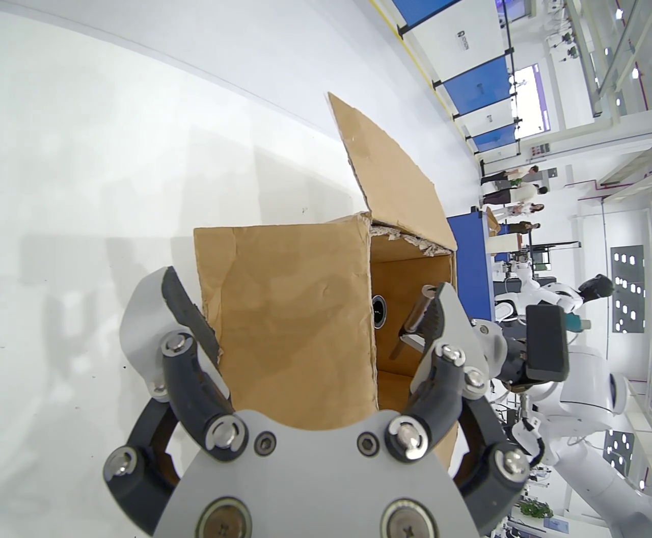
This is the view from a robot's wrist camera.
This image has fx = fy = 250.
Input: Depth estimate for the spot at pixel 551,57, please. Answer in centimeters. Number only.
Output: 418.4
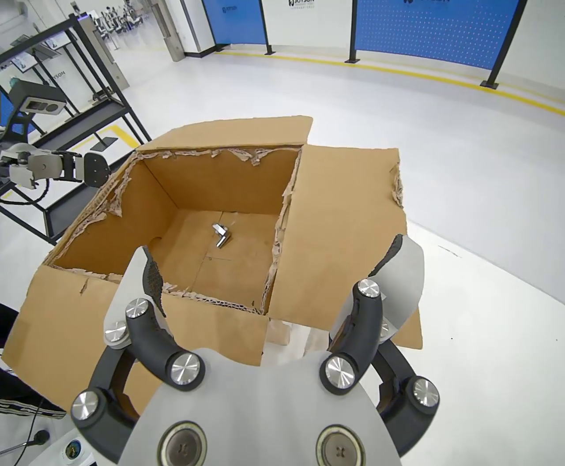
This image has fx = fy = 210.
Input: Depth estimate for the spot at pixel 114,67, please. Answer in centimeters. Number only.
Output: 298.0
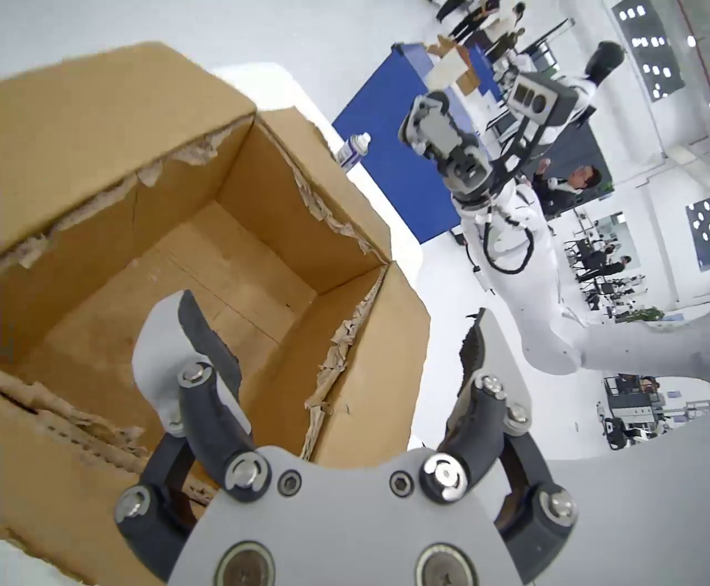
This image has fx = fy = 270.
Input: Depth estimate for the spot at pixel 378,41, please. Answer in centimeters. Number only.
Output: 285.3
